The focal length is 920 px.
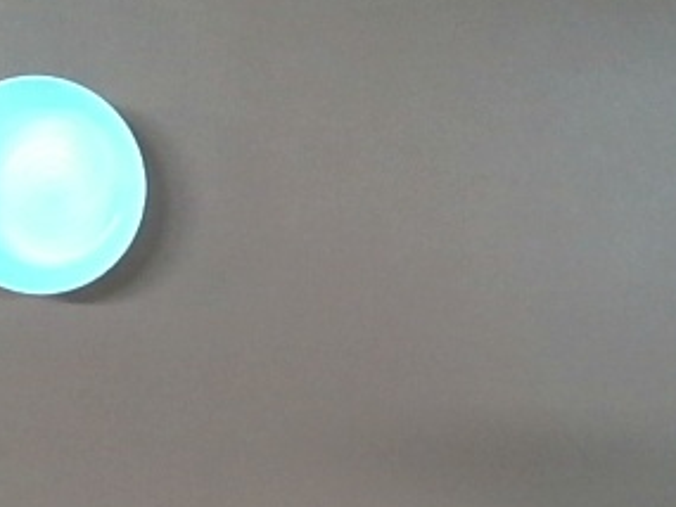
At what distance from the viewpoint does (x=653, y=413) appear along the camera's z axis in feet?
1.943

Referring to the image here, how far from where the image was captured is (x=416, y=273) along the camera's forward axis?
1.874 ft

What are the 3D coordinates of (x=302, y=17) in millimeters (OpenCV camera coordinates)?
(-23, -137, 559)

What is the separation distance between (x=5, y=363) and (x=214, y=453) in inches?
5.53

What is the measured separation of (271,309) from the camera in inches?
22.07

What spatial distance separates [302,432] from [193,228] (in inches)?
5.60

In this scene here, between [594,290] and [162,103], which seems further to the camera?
[594,290]

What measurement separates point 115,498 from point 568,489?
28.5 cm

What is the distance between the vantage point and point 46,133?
53.2 centimetres

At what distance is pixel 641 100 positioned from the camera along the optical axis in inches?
23.06

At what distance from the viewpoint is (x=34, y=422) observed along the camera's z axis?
543 mm

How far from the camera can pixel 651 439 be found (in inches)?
23.31

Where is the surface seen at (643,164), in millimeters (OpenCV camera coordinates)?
(180, -51, 587)

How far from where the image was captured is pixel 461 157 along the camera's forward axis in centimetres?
57.3

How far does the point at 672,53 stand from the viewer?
587 millimetres

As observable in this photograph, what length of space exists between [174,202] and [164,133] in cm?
4.1

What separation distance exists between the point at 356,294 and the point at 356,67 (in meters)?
0.134

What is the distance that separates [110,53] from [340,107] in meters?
0.140

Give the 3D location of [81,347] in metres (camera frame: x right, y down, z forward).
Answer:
(-0.157, 0.057, 0.546)
